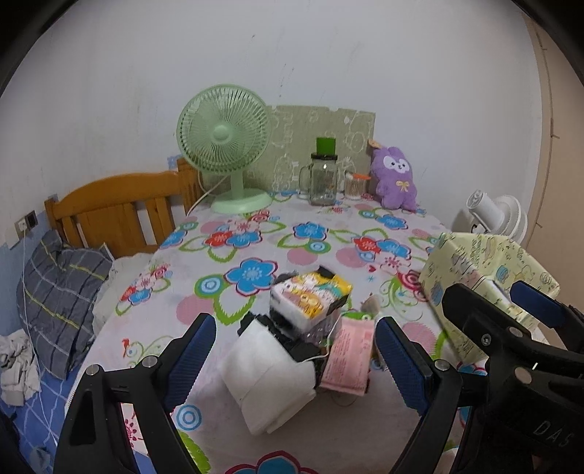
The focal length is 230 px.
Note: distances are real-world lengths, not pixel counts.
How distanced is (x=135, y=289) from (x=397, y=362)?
37.3 cm

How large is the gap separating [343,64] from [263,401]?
792mm

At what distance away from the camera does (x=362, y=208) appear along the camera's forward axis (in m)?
0.593

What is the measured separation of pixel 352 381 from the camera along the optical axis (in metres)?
0.165

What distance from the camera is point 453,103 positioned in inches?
20.57

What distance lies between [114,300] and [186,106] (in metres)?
0.459

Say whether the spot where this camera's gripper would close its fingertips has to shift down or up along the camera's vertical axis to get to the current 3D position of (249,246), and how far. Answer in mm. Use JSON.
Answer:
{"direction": "up", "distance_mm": 51}

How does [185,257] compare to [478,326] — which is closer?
[478,326]

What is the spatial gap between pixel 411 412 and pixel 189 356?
0.204 meters

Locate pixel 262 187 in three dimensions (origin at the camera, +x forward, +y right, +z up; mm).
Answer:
(699, -102, 217)

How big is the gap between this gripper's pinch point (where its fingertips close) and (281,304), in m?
0.072

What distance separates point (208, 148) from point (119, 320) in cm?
37.3

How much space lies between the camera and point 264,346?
0.580 feet

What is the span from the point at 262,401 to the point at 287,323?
0.079 metres

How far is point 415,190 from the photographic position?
1.929 feet

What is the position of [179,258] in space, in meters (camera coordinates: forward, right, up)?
(0.376, -0.212, -0.007)

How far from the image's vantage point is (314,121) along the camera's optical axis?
1.951ft

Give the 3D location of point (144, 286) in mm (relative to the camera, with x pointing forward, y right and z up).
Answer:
(307, -245, -52)

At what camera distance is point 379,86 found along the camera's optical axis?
1.717ft

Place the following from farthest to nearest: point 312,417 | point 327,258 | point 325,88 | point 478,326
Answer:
point 325,88 > point 327,258 > point 312,417 > point 478,326

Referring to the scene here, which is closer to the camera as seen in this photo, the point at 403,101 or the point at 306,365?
the point at 306,365

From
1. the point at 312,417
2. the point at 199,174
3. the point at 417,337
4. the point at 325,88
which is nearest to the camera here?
the point at 312,417

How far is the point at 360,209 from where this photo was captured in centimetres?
58.1

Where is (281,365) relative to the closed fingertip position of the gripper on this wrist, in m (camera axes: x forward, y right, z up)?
(0.032, -0.010, -0.052)

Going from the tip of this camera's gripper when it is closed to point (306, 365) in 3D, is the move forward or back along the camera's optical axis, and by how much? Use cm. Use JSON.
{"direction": "forward", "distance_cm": 3.1}

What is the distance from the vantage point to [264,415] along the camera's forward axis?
0.144m

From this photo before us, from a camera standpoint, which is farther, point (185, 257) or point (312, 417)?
point (185, 257)
